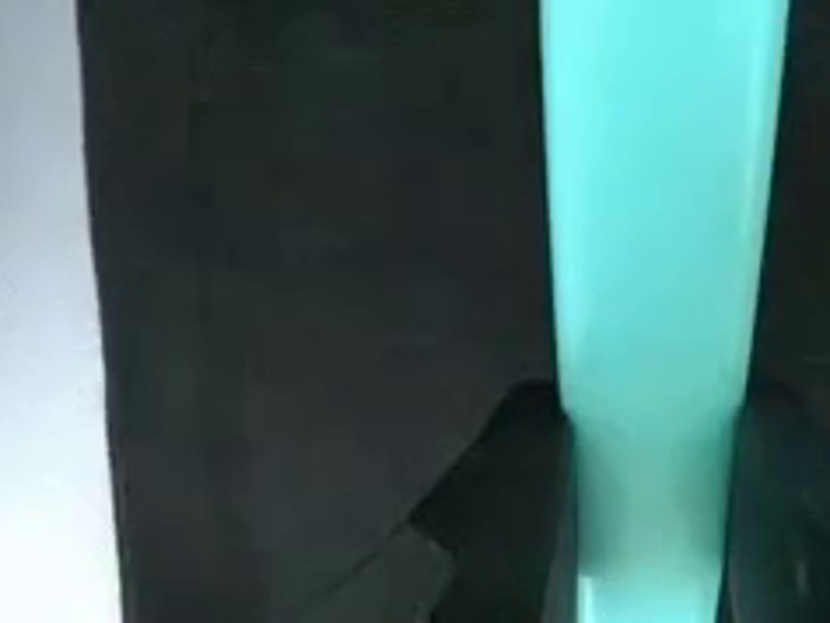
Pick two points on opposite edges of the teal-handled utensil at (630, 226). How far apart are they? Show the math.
Physical size ≈ 1.8 cm
Endpoints: (549, 224), (766, 231)
Size in pixels = √((766 - 549)² + (231 - 224)²) = 217 px
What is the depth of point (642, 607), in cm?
10.7
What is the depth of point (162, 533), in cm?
15.3
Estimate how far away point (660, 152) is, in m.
0.09
